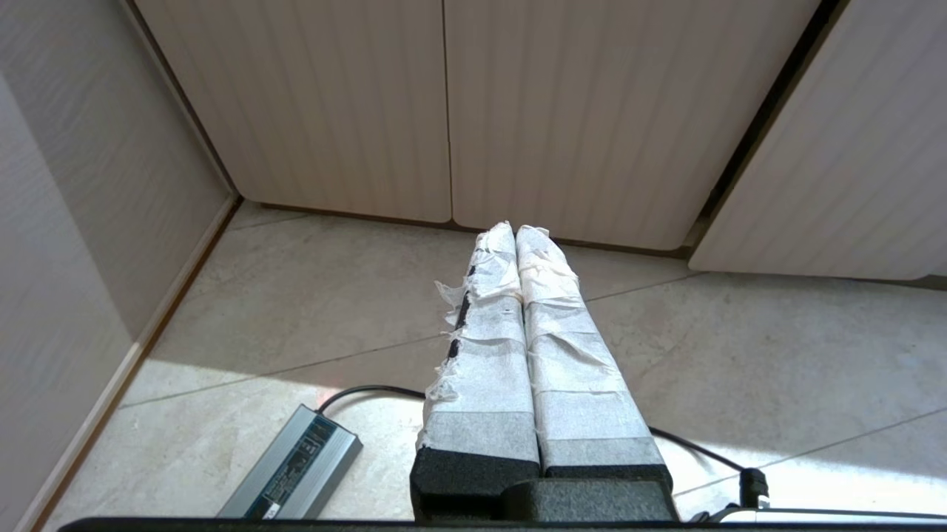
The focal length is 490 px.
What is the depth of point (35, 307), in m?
0.643
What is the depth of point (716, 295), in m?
0.911
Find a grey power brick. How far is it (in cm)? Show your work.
Location: (291, 472)
Endpoints: (260, 456), (325, 504)
Span in the image = sqrt((325 - 260)^2 + (504 - 456)^2) = 81 px
Real span ≈ 11.2 cm
Depth = focal length * real span / span in the image = 490 * 11.2 / 81 = 67.8 cm
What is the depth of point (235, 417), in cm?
77.0
